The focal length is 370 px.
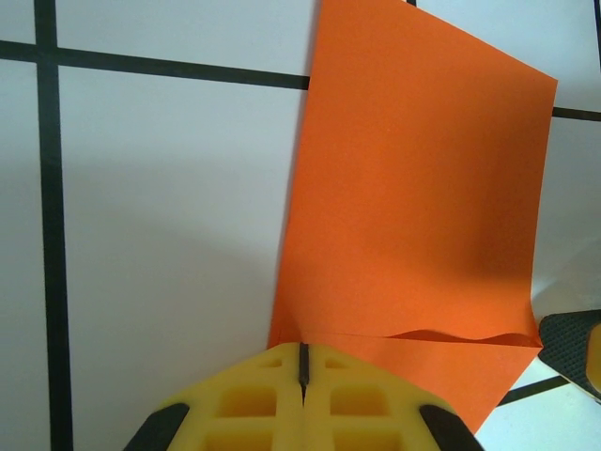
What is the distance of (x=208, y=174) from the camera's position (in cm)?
8.8

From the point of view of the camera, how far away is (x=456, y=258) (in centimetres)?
11.3

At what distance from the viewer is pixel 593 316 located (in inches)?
5.06

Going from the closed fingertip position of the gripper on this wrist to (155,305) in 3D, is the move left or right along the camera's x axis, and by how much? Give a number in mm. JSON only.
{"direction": "left", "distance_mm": 33}

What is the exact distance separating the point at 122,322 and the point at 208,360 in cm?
2.1

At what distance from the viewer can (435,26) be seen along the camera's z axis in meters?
0.12

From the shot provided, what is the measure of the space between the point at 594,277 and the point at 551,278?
0.03 meters

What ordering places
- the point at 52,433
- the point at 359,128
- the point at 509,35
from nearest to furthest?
the point at 52,433 < the point at 359,128 < the point at 509,35

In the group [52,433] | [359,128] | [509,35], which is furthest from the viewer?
[509,35]

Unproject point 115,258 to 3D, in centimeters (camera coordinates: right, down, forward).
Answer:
(-3.9, 0.7, 8.0)

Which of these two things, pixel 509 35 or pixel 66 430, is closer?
pixel 66 430

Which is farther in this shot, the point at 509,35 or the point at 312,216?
the point at 509,35

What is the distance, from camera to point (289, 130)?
9.7 centimetres

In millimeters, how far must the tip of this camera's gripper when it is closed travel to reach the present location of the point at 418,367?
35

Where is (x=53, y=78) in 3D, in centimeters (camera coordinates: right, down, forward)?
(-5.1, -3.1, 7.7)

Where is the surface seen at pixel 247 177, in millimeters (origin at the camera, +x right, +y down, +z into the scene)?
(-13, -12, 92)

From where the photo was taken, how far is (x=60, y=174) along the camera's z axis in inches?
3.02

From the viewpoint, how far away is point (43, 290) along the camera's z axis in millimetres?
74

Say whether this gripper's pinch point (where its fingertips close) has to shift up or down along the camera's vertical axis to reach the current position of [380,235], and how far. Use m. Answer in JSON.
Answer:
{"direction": "up", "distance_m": 0.032}

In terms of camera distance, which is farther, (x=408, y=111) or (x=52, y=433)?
(x=408, y=111)

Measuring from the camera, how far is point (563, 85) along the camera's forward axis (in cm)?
14.1

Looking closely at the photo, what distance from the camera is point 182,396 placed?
0.07m

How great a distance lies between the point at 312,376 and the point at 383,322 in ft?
0.11

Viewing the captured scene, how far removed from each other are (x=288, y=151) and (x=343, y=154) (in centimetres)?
1.6

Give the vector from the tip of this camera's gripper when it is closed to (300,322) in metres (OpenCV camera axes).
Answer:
(-0.001, -0.010, -0.001)

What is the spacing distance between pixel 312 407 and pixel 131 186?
5.9 centimetres
